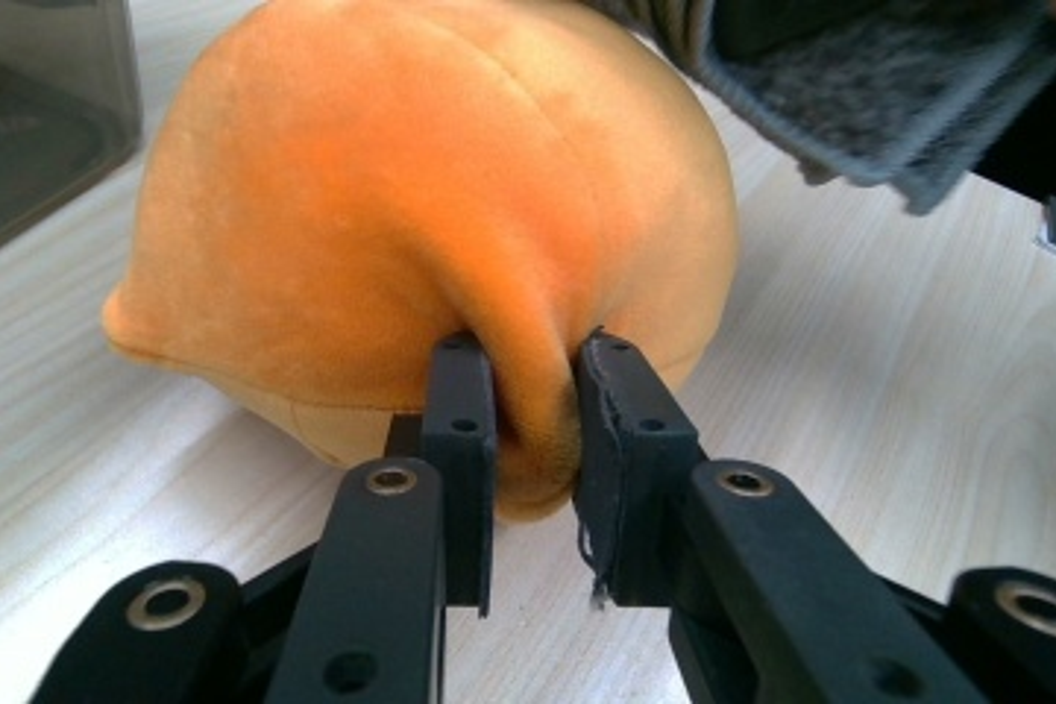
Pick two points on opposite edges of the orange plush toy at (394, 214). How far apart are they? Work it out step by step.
Actual size ≈ 11.7 cm
Edges: (159, 137), (717, 320)
Apparent size = √((717 − 159)² + (320 − 137)²) = 587 px
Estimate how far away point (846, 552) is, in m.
0.059
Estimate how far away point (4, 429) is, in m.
0.165
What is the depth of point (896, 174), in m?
0.144
